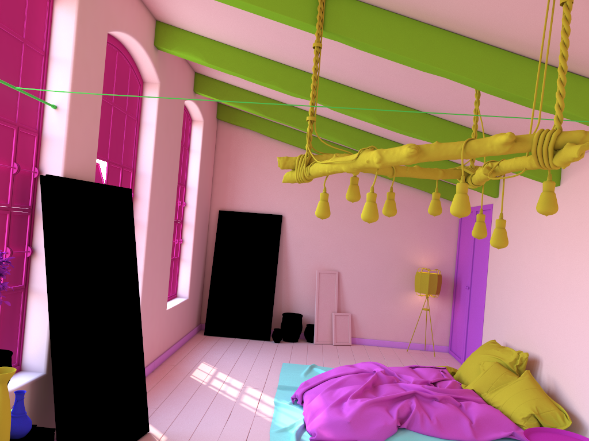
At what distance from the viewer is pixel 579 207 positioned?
4983 millimetres

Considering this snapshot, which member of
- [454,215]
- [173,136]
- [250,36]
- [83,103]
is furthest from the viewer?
[173,136]

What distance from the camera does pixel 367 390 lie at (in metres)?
5.17

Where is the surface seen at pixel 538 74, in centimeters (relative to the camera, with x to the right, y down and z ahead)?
(124, -77, 260)

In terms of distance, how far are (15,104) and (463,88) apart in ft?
11.6

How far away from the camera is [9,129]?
3.51 meters

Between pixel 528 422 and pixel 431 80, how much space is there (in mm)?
3253

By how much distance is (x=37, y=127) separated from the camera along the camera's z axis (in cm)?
385

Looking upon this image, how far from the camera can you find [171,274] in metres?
7.87

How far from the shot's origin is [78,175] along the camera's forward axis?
13.5 feet

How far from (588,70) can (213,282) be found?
6.86 m

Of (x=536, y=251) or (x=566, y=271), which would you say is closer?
(x=566, y=271)

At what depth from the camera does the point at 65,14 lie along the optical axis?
3889 millimetres

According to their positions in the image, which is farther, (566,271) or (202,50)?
(202,50)

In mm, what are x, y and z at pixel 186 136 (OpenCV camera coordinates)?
(-1712, -1422, 8098)

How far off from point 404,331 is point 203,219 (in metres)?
4.08

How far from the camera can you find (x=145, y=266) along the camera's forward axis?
5941 millimetres

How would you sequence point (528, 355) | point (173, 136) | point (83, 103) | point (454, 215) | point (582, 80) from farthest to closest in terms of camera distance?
point (173, 136)
point (528, 355)
point (83, 103)
point (582, 80)
point (454, 215)

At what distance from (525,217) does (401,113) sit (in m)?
2.15

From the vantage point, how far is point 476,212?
8186mm

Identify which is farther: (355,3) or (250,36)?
(250,36)

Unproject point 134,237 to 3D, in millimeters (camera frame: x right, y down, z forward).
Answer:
(-1473, 102, 4691)

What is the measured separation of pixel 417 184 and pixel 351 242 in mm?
1554
